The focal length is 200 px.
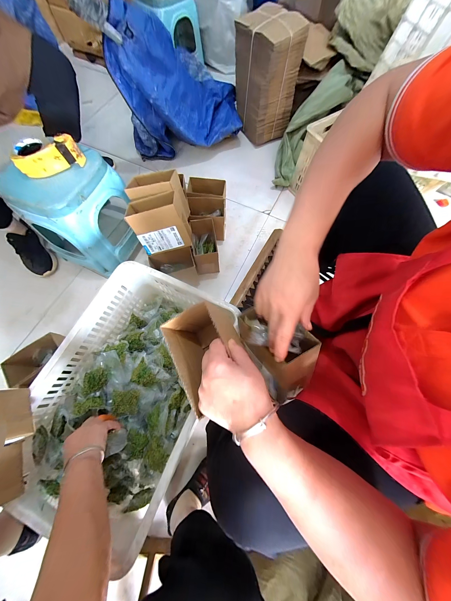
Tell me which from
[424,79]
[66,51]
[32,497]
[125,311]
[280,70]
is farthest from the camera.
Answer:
[66,51]

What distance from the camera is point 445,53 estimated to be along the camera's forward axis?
18.2 centimetres

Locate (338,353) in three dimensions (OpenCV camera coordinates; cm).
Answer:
(23.7, 11.2, 42.0)

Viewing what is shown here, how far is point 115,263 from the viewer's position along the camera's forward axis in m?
0.794

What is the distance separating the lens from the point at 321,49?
0.873 m

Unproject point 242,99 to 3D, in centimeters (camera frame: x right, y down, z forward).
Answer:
(9.2, -106.2, 105.9)

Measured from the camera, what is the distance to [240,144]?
1.102 m

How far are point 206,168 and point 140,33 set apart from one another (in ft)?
1.626

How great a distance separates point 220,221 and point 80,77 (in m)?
1.570

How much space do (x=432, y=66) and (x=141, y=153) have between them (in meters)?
1.179

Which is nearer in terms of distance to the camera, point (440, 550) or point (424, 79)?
point (440, 550)

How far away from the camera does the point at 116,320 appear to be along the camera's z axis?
578 millimetres

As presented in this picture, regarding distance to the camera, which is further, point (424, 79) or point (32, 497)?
point (32, 497)

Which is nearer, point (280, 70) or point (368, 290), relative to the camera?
point (368, 290)

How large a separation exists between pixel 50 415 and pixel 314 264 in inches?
26.15

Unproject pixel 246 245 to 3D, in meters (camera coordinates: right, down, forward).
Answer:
(0.095, -0.249, 0.897)

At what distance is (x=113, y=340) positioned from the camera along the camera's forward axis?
0.574 meters

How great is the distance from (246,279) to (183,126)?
0.813m

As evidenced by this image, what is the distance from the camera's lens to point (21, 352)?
59.8 centimetres

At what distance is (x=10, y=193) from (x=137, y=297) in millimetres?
439

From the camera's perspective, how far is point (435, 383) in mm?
184

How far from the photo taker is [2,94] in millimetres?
616

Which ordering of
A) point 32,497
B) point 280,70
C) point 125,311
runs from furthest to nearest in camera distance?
point 280,70 > point 125,311 > point 32,497
